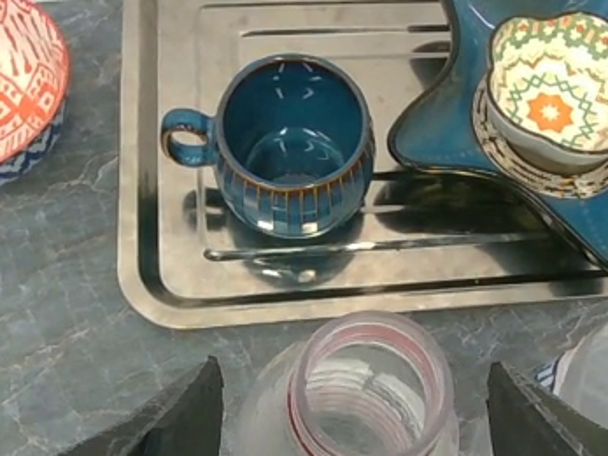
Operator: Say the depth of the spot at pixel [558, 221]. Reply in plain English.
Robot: Seen from the camera, the spot at pixel [558, 221] lies at a depth of 346 mm.
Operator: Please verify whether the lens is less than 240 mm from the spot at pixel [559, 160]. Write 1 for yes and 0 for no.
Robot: 0
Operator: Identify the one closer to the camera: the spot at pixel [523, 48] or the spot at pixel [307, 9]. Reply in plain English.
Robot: Of the spot at pixel [523, 48] and the spot at pixel [307, 9], the one in front from the camera's view is the spot at pixel [523, 48].
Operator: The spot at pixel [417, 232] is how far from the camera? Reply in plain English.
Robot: Measured from the camera, the spot at pixel [417, 232] is 382 mm away.
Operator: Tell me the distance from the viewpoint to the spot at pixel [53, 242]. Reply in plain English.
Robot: From the lens, the spot at pixel [53, 242] is about 379 mm away.
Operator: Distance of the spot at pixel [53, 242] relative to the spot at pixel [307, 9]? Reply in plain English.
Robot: The straight-line distance between the spot at pixel [307, 9] and the spot at pixel [53, 242] is 214 mm.
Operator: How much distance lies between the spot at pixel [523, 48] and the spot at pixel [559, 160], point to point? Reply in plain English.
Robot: The distance separating the spot at pixel [523, 48] and the spot at pixel [559, 160] is roughly 68 mm.
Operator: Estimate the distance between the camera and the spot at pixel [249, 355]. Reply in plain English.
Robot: The camera is separated from the spot at pixel [249, 355] by 352 mm.
